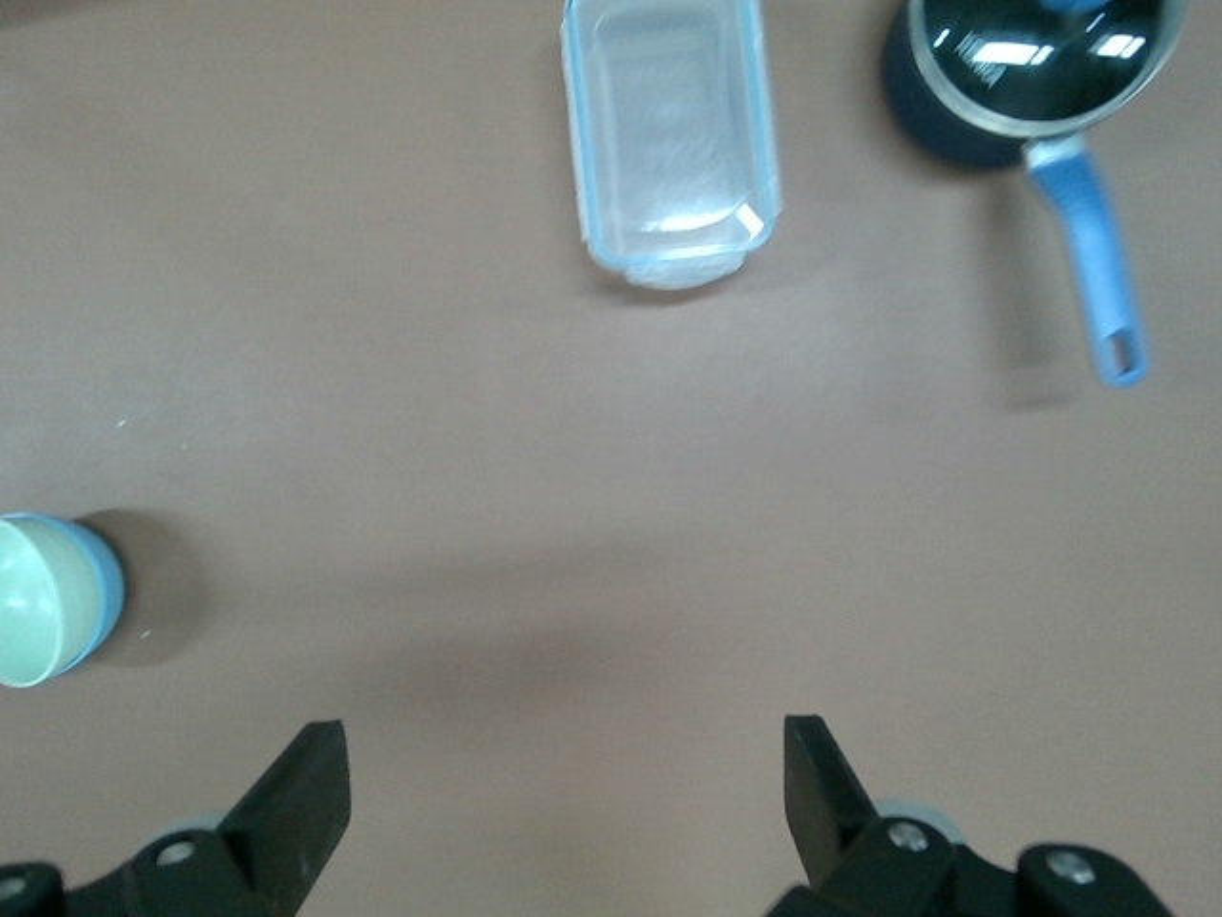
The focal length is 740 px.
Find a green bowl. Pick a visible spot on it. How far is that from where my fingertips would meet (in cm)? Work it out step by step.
Where the fingertips would meet: at (567, 730), depth ≈ 16.4 cm
Green bowl: at (27, 598), depth ≈ 57.4 cm
Forward = object depth - fingertip depth = 57.4 - 16.4 = 41.0 cm
Right of the fingertips ≈ -45.1 cm
Down from the fingertips ≈ 4.8 cm
Distance = √(forward² + right² + down²) = √(41.0² + (-45.1)² + 4.8²) = 61.1 cm
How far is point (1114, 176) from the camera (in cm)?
56.1
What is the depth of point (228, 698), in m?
0.64
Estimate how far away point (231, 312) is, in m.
0.61
